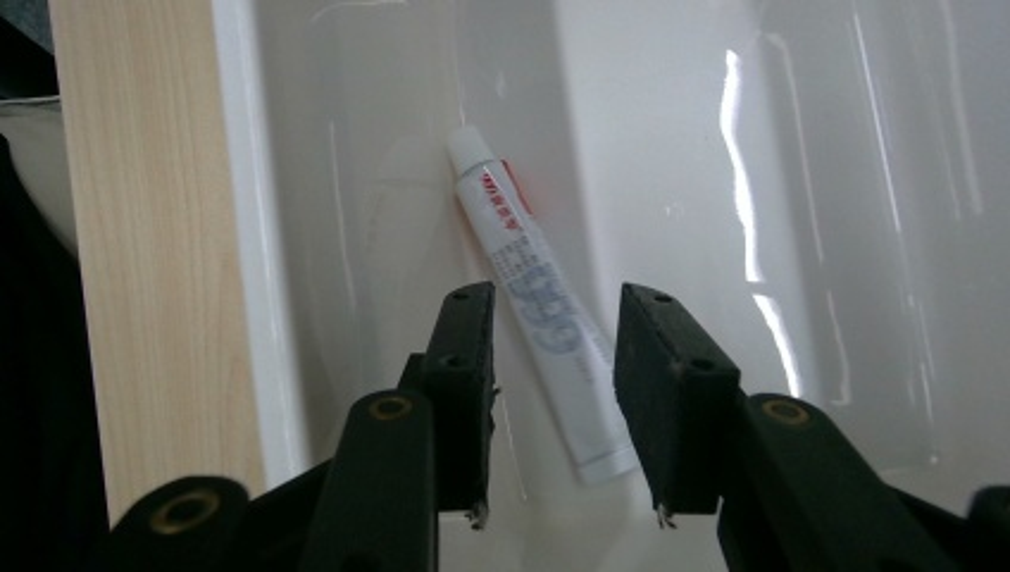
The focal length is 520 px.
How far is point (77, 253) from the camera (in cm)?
32.0
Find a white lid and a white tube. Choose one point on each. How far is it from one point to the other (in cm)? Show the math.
White lid: at (468, 148), depth ~ 20.3 cm
White tube: at (572, 353), depth ~ 18.6 cm
Difference in the image plane ~ 8.7 cm
Depth difference = 20.3 - 18.6 = 1.7 cm
Total distance = sqrt(difference in the image plane**2 + depth difference**2) = sqrt(8.7**2 + 1.7**2) = 8.9 cm
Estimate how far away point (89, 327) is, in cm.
22.7
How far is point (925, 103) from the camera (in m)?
0.188
